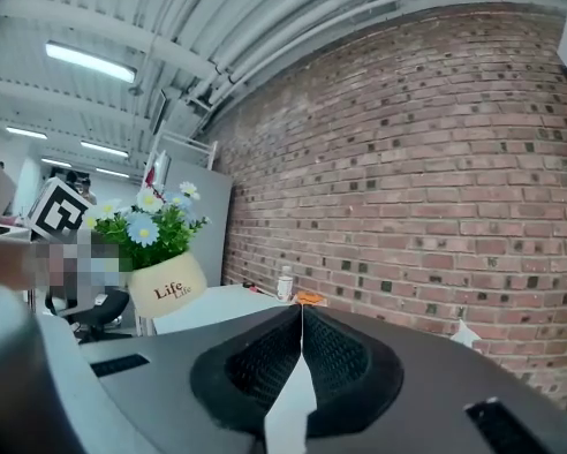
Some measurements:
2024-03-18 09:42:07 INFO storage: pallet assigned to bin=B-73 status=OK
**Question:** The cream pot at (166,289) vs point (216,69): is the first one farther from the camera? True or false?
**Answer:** False.

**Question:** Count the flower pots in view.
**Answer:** One flower pot

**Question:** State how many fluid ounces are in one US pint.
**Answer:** 16 fluid ounces

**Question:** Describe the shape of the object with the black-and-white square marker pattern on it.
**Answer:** It looks like a cube with flat, square faces.

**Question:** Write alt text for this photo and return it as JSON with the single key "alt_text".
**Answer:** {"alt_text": "Wide-angle view from a gripper camera of a potted plant with daisy-like flowers held up at the left, with a brick wall to the right and a white ceiling with pipes and lights above."}

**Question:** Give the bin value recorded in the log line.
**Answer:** B-73

